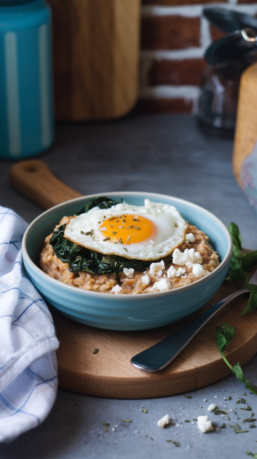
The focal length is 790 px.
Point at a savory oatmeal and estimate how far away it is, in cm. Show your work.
Location: (130, 270)
Endpoints: (41, 254), (215, 252)
Apparent size = sqrt((215 - 41)^2 + (254 - 252)^2) = 174 px
Actual size: about 13.9 cm
Depth = focal length * actual size / apparent size = 790 * 13.9 / 174 = 63.1 cm
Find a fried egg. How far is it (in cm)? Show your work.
Location: (129, 230)
Endpoints: (65, 230), (186, 230)
Apparent size = 186 - 65 = 121 px
Actual size: about 9.9 cm
Depth = focal length * actual size / apparent size = 790 * 9.9 / 121 = 64.6 cm
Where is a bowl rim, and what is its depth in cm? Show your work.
Location: (120, 295)
Endpoints: (23, 251), (232, 246)
Apparent size = sqrt((232 - 23)^2 + (251 - 246)^2) = 209 px
Actual size: about 16.1 cm
Depth = focal length * actual size / apparent size = 790 * 16.1 / 209 = 60.9 cm
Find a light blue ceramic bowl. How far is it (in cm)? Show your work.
Location: (126, 304)
Endpoints: (29, 274), (227, 270)
Apparent size = sqrt((227 - 29)^2 + (274 - 270)^2) = 198 px
Actual size: about 15.2 cm
Depth = focal length * actual size / apparent size = 790 * 15.2 / 198 = 60.6 cm
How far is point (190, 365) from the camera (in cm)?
59.4
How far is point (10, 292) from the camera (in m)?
0.62
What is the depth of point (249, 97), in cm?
85.6
